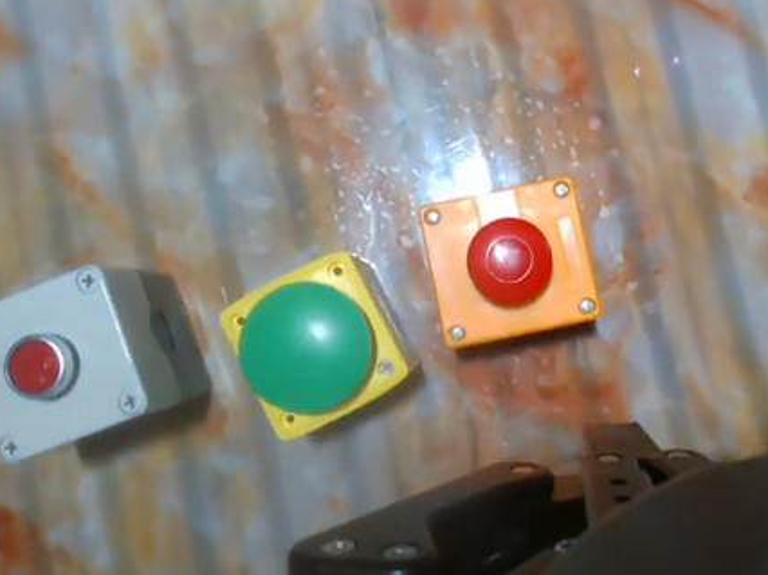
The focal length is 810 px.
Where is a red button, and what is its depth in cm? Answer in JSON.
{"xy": [509, 253], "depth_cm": 37.7}
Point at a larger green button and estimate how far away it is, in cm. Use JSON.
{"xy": [305, 341], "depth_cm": 36.9}
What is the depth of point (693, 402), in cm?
45.3
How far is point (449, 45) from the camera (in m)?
0.47
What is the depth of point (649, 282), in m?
0.46
